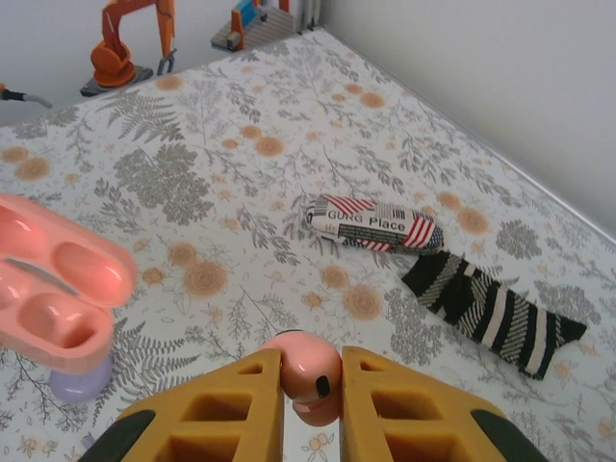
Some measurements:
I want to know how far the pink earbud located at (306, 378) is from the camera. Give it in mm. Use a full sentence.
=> Relative to the camera, the pink earbud located at (306, 378) sits at a depth of 83 mm.
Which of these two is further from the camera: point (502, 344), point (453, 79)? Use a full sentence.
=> Ranking point (502, 344) and point (453, 79) by depth, the farther comes out as point (453, 79).
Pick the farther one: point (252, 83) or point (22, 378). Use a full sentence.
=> From the camera's viewpoint, the farther of point (252, 83) and point (22, 378) is point (252, 83).
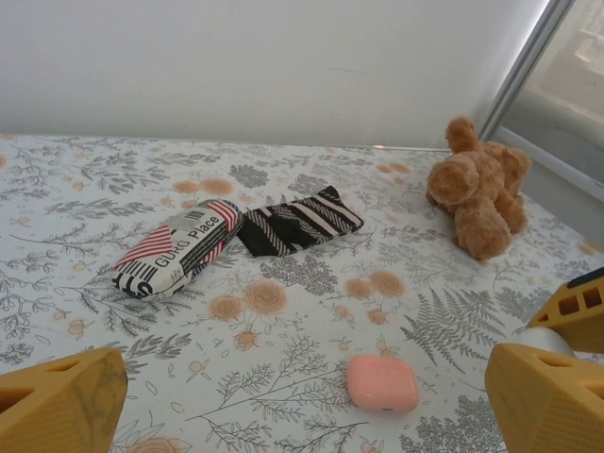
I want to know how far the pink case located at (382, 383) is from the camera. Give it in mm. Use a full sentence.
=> Relative to the camera, the pink case located at (382, 383) sits at a depth of 299 mm.
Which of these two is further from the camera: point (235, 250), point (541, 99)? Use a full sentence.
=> Ranking point (235, 250) and point (541, 99) by depth, the farther comes out as point (541, 99).
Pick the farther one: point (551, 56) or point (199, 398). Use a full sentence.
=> From the camera's viewpoint, the farther of point (551, 56) and point (199, 398) is point (551, 56).
